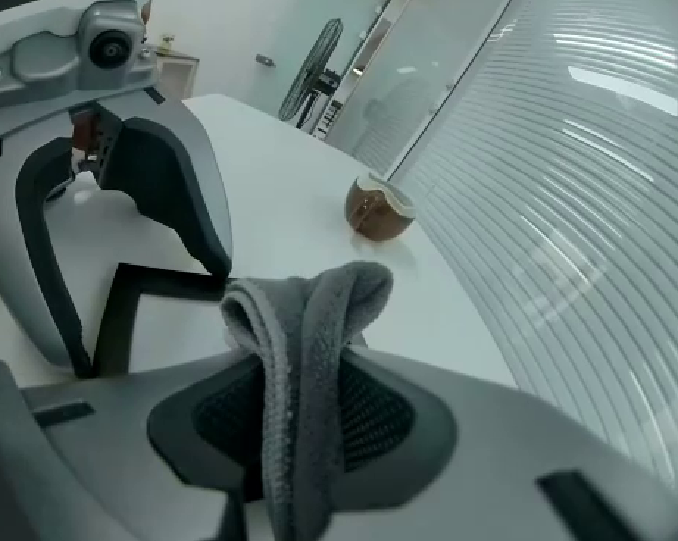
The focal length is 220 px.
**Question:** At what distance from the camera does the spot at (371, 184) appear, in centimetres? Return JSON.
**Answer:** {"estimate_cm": 26.7}

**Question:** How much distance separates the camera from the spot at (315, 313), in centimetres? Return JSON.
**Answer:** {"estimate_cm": 9.3}

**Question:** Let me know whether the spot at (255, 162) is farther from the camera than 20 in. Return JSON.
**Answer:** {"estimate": false}

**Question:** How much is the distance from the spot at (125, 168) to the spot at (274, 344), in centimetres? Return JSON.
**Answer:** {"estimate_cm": 12.9}

